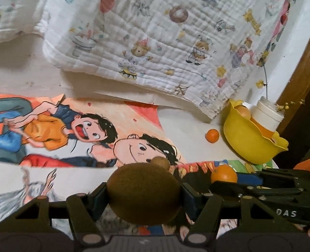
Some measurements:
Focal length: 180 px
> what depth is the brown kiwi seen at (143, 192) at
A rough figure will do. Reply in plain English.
Along the camera's viewing axis, the brown kiwi seen at (143, 192) is 13cm out.
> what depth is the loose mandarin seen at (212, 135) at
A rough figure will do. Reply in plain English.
Along the camera's viewing axis, the loose mandarin seen at (212, 135) is 42cm out.
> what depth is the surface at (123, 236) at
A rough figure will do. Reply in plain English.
Along the camera's viewing axis, the surface at (123, 236) is 6cm out.
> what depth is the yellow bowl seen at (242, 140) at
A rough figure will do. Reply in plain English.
Along the camera's viewing axis, the yellow bowl seen at (242, 140) is 41cm out.
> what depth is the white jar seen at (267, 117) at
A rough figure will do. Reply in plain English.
Along the camera's viewing axis, the white jar seen at (267, 117) is 39cm out.
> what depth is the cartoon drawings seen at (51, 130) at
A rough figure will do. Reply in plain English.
Along the camera's viewing axis, the cartoon drawings seen at (51, 130) is 24cm out.
